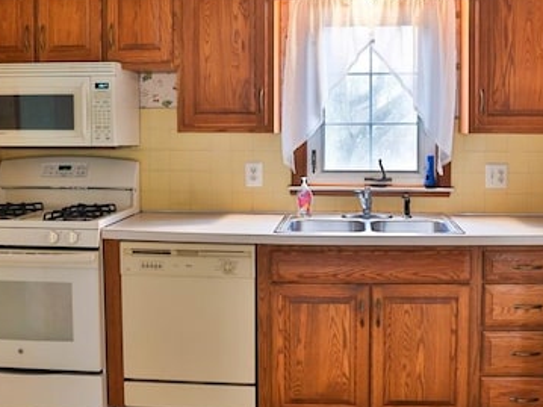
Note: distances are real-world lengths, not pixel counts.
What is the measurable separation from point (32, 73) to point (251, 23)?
3.52 feet

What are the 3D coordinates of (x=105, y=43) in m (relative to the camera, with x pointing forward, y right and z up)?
(3.15, -0.81, 0.78)

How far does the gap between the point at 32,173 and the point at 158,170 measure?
65 cm

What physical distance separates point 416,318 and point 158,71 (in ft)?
5.73

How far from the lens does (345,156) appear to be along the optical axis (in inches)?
133

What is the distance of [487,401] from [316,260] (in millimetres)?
950

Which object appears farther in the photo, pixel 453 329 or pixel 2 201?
pixel 2 201

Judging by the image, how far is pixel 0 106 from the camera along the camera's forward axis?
314cm

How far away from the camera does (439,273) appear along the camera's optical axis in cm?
272

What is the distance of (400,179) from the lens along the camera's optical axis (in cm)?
334

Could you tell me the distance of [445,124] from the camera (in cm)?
309

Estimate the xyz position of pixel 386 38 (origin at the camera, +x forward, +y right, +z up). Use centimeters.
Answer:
(317, 57, 82)

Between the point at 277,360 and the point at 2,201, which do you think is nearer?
the point at 277,360

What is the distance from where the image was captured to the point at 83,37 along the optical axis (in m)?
3.17

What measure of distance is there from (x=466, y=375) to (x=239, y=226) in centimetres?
118

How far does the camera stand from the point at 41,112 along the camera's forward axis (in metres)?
3.12

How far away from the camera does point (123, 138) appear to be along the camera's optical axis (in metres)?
3.15

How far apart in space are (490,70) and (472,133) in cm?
32

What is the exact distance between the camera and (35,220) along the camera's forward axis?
2.96m

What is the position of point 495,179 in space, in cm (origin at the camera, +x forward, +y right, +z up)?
(323, 113, 12)
